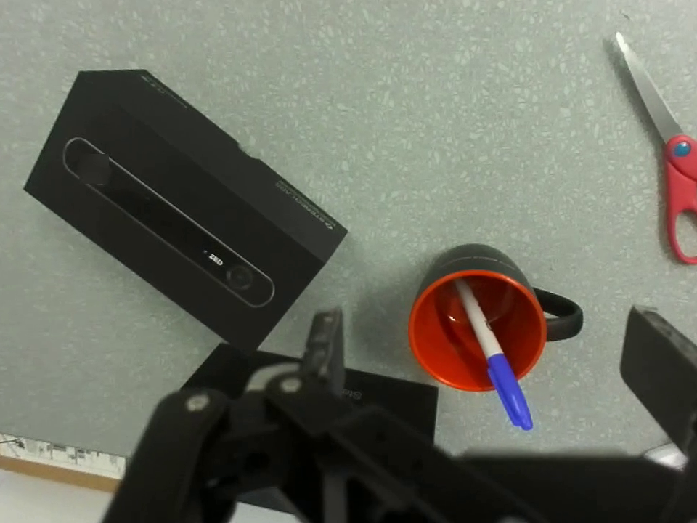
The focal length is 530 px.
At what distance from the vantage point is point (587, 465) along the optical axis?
0.090 m

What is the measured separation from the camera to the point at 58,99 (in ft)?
1.473

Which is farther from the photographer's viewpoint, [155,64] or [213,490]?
[155,64]

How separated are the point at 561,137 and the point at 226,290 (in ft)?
0.864

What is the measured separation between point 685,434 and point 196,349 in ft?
1.461

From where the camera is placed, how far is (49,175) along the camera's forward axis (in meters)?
0.385

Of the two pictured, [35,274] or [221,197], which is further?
[35,274]

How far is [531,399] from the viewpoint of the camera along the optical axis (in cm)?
45.1

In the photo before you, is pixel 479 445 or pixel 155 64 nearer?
pixel 155 64

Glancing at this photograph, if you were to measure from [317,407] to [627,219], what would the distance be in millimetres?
353

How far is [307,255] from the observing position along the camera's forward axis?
0.364 metres

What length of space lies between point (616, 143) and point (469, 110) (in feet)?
0.349

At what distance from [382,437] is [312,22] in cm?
35.8

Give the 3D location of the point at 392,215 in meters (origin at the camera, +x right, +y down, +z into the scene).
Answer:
(0.035, -0.037, 0.421)

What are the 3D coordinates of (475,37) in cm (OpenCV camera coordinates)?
(8.8, -15.5, 36.4)

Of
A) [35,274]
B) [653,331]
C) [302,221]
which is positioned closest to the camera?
[653,331]

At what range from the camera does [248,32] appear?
1.303ft

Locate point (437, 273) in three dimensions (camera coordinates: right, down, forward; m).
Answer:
(0.062, 0.008, 0.364)

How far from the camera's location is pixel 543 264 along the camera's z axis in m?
0.408

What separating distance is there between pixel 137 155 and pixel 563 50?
296mm

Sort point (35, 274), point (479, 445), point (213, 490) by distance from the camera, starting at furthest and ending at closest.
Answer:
point (35, 274) → point (479, 445) → point (213, 490)

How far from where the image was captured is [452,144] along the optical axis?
0.392 meters

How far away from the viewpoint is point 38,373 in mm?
562
